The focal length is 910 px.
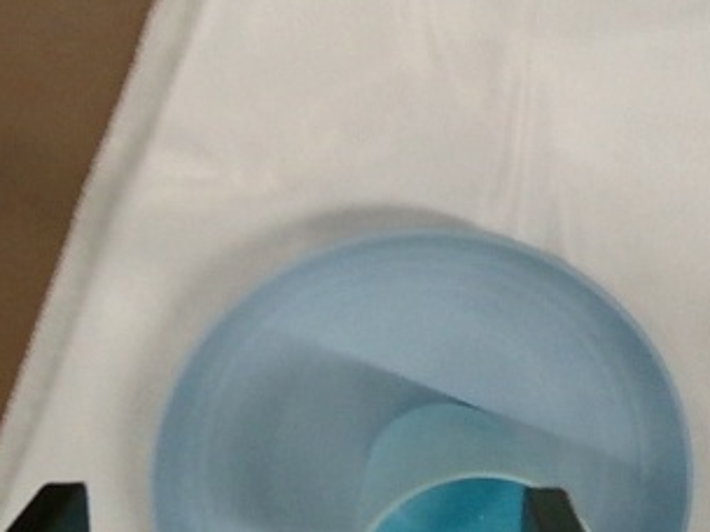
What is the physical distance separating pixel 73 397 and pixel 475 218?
0.17 metres

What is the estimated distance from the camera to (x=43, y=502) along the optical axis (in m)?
0.15

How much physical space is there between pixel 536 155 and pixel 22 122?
187 millimetres

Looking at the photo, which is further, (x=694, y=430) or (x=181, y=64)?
(x=694, y=430)

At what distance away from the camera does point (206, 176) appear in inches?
12.91

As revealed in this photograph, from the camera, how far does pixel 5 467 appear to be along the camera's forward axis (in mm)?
354

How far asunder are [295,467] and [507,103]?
157mm

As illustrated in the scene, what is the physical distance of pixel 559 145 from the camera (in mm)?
326

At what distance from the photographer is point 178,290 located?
337 millimetres

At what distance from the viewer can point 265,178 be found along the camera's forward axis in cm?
32.8

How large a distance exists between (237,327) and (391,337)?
2.24 inches

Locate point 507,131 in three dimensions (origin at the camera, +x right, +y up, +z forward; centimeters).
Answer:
(5.5, 4.9, 32.5)

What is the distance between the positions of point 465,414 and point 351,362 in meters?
0.05

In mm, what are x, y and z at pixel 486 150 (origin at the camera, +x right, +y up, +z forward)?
(48, 42, 326)

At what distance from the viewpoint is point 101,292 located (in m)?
0.34

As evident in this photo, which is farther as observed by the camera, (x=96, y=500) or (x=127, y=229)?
(x=96, y=500)

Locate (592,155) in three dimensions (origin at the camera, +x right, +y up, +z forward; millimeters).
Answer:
(86, 41, 327)

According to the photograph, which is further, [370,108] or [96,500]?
[96,500]

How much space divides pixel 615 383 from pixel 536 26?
0.444ft

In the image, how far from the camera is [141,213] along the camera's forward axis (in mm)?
331

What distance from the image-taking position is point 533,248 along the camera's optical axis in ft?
1.04
